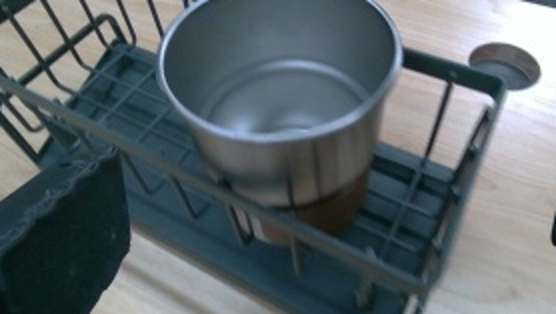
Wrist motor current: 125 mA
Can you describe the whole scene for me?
A shiny metal cup sits in a dark wire rack on a light wood surface. There is a round hole in the surface at the upper right, and a dark gripper finger shows at the lower left. The picture is a little blurry.

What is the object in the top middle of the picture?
A metal cup.

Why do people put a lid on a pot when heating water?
A lid keeps the heat in so the water boils faster.

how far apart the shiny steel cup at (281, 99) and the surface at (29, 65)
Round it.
25 cm

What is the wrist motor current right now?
The wrist motor current is 125 mA.

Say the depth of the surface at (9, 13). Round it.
21 cm

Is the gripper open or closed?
It looks open.

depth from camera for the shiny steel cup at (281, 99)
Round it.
19 cm

